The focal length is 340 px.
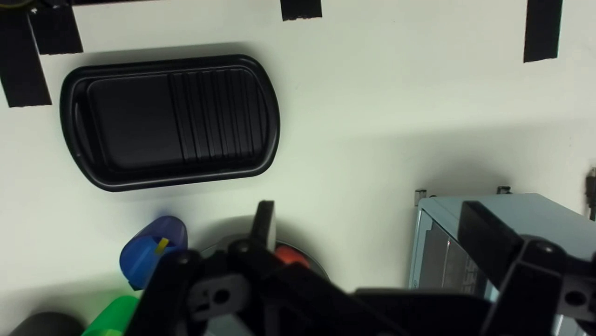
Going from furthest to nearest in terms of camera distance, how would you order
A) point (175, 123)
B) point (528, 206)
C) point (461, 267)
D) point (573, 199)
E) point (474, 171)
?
1. point (573, 199)
2. point (474, 171)
3. point (528, 206)
4. point (175, 123)
5. point (461, 267)

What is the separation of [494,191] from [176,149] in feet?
1.605

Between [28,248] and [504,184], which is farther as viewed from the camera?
[504,184]

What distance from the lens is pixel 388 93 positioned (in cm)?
47.6

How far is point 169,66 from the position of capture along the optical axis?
16.60 inches

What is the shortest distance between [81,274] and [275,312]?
51.8 cm

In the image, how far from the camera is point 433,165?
519 millimetres

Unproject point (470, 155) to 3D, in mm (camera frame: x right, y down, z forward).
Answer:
(260, -20, 521)

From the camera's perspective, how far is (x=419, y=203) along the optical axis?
1.681 ft

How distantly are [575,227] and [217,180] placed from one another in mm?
467

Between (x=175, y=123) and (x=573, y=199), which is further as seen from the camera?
(x=573, y=199)

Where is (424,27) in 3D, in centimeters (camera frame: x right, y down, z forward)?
(16.7, -18.8, 45.5)

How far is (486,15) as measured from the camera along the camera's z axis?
0.460m

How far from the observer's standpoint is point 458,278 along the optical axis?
1.374 feet

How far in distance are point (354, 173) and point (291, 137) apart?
0.356 feet

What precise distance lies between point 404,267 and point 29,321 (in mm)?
562

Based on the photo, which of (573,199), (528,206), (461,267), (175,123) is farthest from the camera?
(573,199)

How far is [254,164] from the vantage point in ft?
1.516

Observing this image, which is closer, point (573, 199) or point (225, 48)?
point (225, 48)

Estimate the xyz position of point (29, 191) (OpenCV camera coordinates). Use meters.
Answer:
(-0.356, 0.030, 0.452)

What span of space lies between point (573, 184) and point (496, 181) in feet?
0.457

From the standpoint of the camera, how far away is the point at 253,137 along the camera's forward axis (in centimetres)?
47.0

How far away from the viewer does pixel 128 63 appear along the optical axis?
0.415 meters
